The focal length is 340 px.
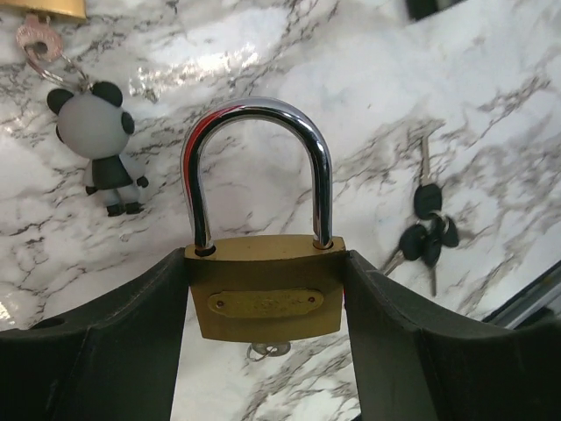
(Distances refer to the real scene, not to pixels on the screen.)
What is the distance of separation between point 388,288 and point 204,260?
0.072 metres

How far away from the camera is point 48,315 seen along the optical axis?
16.1 centimetres

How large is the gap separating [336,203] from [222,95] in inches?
3.89

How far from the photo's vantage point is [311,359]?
24.6cm

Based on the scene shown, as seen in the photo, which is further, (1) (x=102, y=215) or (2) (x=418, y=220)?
(2) (x=418, y=220)

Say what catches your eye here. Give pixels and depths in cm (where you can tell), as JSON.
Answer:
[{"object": "small silver key", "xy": [267, 351]}, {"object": "panda charm", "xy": [101, 140], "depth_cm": 13.8}, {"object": "brass padlock", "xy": [266, 298], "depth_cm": 14.4}]

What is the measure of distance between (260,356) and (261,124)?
14.7 centimetres

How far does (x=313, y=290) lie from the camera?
0.144 meters

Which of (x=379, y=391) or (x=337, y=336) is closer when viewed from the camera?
(x=379, y=391)

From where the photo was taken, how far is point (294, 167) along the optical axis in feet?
0.677

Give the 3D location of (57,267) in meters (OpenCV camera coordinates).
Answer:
(-0.105, 0.025, 0.159)

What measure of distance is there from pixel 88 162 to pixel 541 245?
16.84 inches

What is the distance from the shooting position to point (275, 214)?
20.7cm

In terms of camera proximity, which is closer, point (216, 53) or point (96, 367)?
point (96, 367)

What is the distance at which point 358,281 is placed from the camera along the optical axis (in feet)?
0.373

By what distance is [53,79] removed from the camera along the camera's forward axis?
0.144 meters

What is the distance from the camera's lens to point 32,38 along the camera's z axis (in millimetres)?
132

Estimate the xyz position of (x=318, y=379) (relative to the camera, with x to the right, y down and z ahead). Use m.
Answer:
(0.026, 0.122, 0.253)
